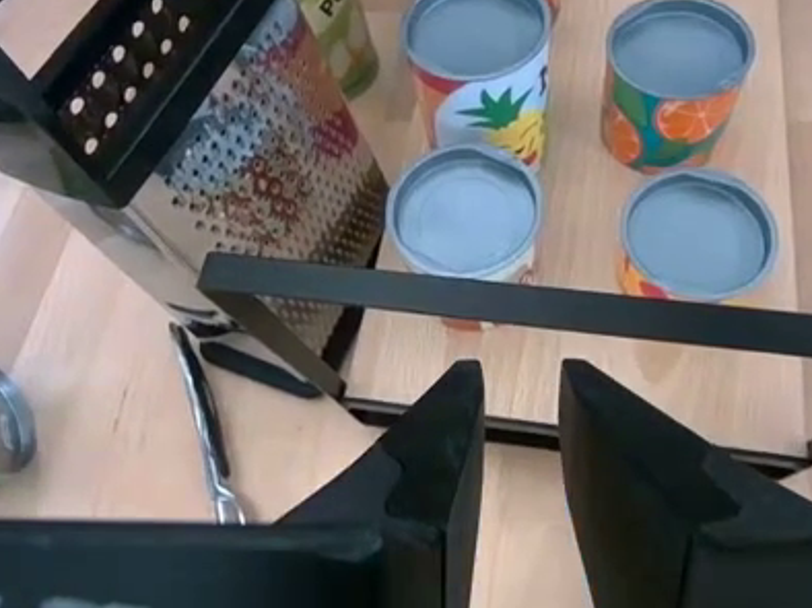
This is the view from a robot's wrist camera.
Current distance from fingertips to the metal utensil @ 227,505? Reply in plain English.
My estimate: 0.258m.
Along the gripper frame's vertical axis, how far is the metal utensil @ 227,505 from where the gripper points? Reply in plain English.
Move 0.159m down.
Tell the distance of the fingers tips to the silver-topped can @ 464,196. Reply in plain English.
My estimate: 0.181m.
